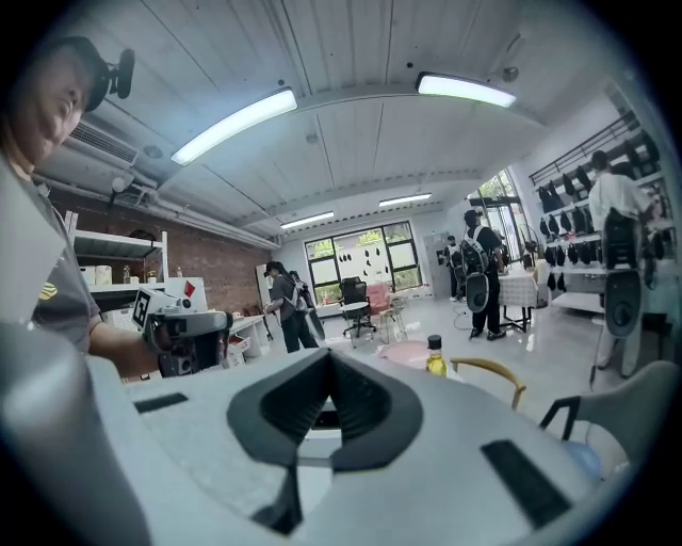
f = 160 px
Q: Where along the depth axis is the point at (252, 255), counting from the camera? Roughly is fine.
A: around 4.1 m
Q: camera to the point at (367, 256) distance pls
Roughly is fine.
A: around 4.3 m
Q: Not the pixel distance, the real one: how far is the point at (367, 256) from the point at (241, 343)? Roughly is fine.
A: around 3.5 m
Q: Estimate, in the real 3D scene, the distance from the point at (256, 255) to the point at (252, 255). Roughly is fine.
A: around 0.2 m
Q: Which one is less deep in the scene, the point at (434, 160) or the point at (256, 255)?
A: the point at (434, 160)
